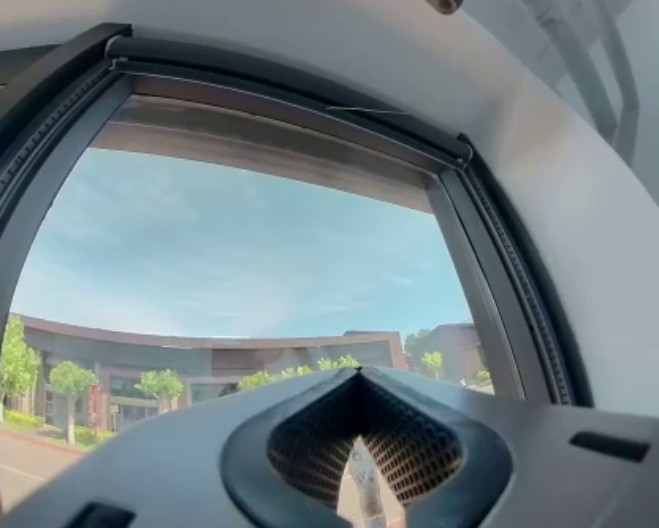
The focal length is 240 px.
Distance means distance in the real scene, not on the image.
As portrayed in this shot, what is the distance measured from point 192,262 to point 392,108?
499mm

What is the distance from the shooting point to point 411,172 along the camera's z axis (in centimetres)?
61.1

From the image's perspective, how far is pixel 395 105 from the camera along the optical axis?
1.661ft

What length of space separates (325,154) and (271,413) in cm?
56.4

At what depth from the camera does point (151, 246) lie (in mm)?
395

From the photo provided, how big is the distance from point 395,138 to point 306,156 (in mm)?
213

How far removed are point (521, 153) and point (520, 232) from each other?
19.4 cm

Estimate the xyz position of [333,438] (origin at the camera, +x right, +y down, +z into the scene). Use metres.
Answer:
(0.000, 0.072, 0.086)

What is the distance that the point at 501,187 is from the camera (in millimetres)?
477

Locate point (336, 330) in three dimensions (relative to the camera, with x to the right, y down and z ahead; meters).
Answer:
(0.013, 0.130, 0.455)

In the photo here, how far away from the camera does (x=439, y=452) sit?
0.058 meters

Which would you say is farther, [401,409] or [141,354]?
[141,354]

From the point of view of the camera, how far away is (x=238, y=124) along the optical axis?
0.447 m

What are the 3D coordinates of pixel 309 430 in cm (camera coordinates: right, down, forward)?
(-0.8, 5.8, 7.5)

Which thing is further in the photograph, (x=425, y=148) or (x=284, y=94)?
(x=425, y=148)

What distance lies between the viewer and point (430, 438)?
0.206 ft

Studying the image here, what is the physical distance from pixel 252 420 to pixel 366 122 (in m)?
0.482

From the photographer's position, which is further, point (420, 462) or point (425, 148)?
point (425, 148)

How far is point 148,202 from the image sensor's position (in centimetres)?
40.9

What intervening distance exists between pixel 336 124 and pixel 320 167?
0.137 meters

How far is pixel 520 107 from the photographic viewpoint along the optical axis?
16.22 inches
